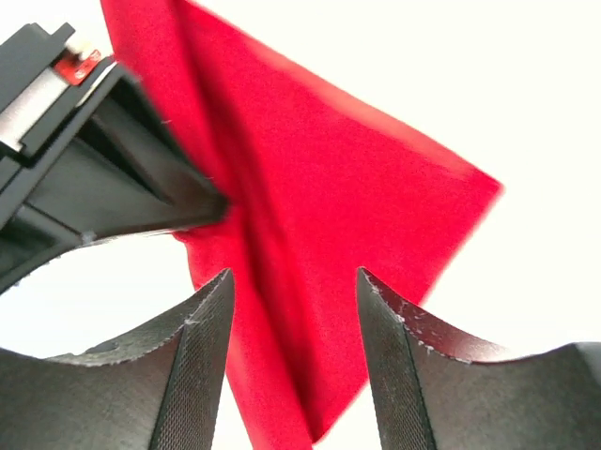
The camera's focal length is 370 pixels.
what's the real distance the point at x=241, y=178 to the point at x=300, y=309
roughly 76 mm

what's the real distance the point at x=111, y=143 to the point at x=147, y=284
roughly 128 mm

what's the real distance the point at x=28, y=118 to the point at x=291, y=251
roughly 120 mm

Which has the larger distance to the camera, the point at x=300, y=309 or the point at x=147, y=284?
The point at x=147, y=284 lies farther out.

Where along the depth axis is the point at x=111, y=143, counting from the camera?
134 mm or so.

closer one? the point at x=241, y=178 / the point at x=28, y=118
The point at x=28, y=118 is nearer.

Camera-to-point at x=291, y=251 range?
About 189 mm from the camera.

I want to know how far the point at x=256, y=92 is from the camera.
I'd estimate 178 mm.

